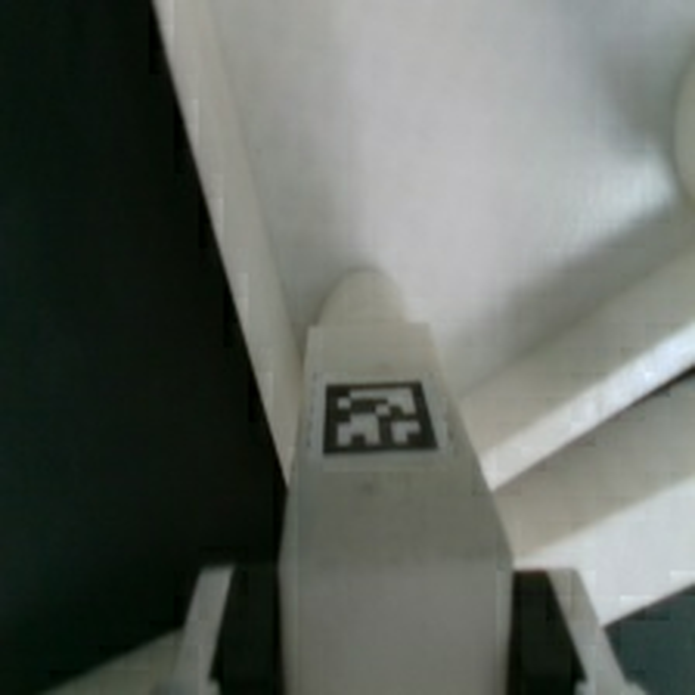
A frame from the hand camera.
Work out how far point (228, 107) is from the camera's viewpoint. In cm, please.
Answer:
13.8 cm
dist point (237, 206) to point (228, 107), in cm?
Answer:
1.8 cm
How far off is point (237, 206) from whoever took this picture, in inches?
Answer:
5.2 in
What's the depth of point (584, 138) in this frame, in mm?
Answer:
146 mm
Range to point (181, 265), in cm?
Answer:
15.3 cm
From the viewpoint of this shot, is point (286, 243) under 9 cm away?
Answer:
no
